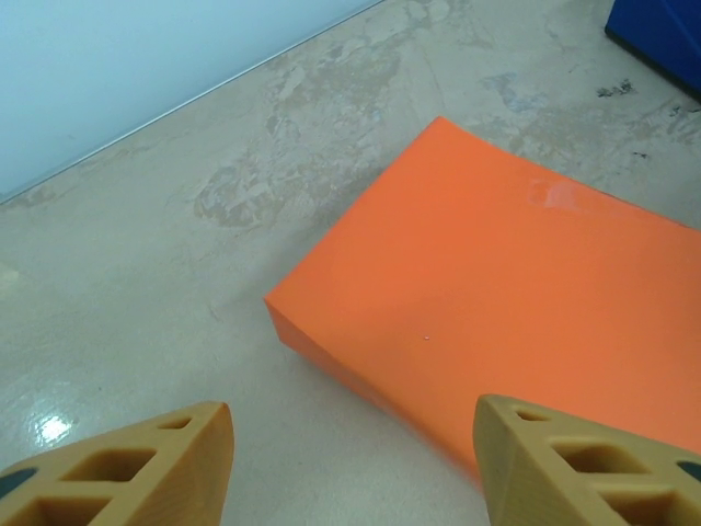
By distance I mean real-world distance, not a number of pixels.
the point at <615, 335> distance from the point at <188, 438>: 17.4 centimetres
d(the point at <642, 186>, the point at <207, 155>): 35.1 centimetres
the point at <414, 452> distance from viewpoint: 23.1 centimetres
measured depth of the point at <256, 92>: 43.0 centimetres
the point at <188, 438> range from camera: 7.4 centimetres
